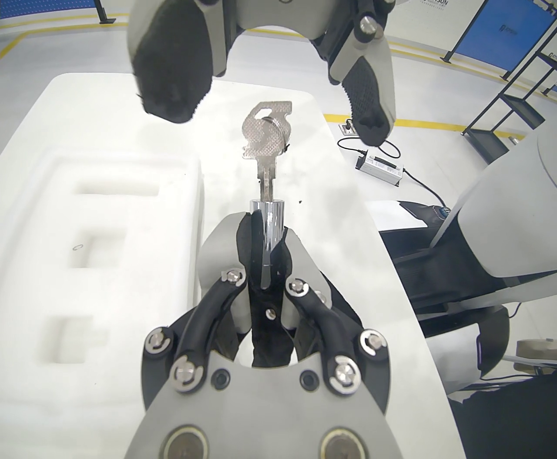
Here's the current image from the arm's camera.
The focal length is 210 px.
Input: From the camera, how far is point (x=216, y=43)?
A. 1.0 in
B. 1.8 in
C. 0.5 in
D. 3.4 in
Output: D
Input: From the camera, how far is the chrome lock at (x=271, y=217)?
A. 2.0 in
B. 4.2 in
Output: B
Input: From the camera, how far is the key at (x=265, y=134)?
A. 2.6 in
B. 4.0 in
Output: B
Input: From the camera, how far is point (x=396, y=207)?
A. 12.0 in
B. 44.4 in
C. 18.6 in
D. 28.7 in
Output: D
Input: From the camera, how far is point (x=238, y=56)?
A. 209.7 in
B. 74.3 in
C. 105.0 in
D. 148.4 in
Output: B
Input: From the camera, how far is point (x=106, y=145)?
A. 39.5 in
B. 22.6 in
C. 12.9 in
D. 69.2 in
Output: C
